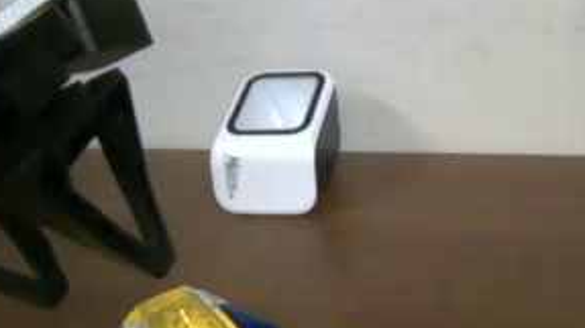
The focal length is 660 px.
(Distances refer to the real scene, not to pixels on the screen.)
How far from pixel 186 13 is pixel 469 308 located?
0.417 meters

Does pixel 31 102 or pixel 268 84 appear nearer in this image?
pixel 31 102

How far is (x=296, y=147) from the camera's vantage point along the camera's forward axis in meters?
0.536

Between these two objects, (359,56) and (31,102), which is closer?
(31,102)

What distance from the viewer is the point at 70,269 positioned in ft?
1.738

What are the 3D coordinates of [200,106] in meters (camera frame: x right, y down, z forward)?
(-0.092, -0.057, 0.712)

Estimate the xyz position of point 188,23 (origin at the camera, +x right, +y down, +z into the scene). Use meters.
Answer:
(-0.098, -0.135, 0.678)

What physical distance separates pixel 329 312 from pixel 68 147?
0.230 meters

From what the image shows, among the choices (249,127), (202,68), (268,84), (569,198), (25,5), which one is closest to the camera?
(25,5)

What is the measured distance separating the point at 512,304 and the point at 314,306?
12.8 centimetres

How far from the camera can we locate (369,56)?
0.621 m

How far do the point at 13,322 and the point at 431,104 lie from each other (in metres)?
0.387

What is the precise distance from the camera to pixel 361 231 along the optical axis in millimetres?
516

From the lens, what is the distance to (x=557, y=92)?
0.570 m

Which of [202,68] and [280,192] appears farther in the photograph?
[202,68]

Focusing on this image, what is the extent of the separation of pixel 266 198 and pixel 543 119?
0.854 ft

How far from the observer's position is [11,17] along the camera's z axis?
29.1cm

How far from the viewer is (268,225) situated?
54.8 centimetres

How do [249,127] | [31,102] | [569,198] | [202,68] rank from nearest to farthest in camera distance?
[31,102] < [569,198] < [249,127] < [202,68]

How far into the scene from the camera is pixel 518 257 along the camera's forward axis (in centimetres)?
44.6

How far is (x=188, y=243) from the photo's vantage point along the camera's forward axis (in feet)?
1.777

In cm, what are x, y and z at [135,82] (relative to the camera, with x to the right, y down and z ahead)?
(-16.0, -8.3, 72.9)

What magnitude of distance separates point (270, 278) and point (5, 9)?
25.0 cm
